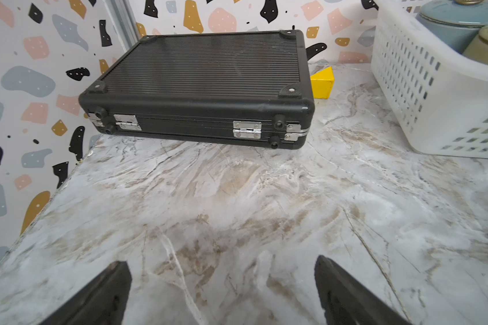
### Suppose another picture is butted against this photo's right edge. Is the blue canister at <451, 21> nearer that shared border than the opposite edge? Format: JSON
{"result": "yes"}

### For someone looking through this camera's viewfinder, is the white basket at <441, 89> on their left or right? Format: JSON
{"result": "right"}

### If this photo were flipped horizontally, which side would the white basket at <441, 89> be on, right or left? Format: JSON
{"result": "left"}

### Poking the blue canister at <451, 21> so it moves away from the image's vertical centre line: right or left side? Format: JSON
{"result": "left"}

